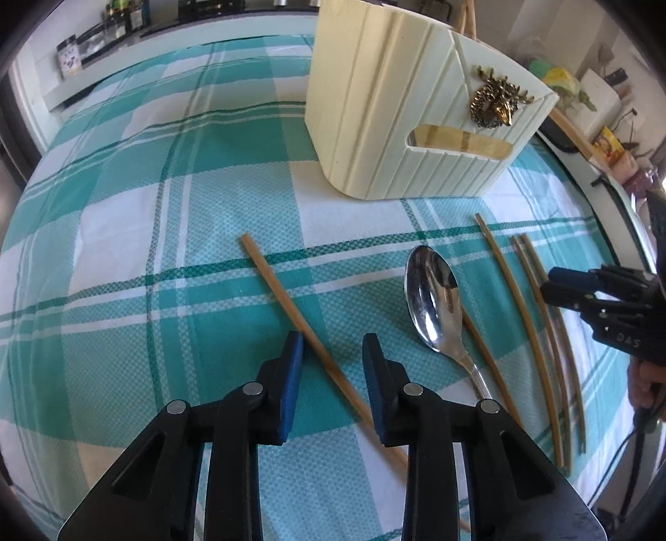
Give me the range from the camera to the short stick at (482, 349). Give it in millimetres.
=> 135 millimetres
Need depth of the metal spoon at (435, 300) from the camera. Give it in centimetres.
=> 12.6 centimetres
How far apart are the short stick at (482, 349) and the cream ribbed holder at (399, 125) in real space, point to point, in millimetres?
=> 139 millimetres
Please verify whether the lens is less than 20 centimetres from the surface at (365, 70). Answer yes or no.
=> yes
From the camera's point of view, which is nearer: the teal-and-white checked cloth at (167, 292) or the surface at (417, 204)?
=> the teal-and-white checked cloth at (167, 292)
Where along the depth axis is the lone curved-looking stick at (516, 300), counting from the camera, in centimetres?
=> 15.6 centimetres
